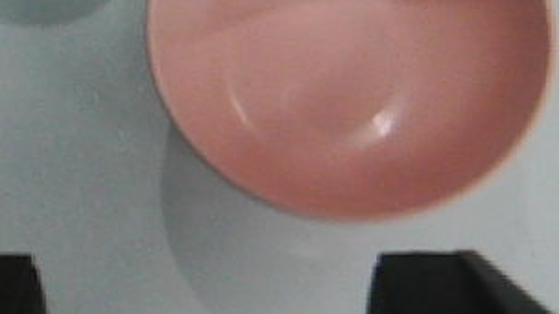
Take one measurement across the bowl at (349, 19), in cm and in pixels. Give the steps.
Real size: about 14.1 cm
Opposite edges: (148, 34), (552, 34)
Size in pixels = 552 - 148 = 404 px
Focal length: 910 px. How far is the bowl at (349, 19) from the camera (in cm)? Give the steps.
Distance from the camera = focal length * real size / size in pixels = 910 * 14.1 / 404 = 31.8 cm
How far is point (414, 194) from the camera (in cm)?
30.7
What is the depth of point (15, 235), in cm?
33.6
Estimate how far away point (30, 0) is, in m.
0.36
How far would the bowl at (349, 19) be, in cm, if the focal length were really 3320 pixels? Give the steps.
Distance from the camera = focal length * real size / size in pixels = 3320 * 14.1 / 404 = 115.9 cm
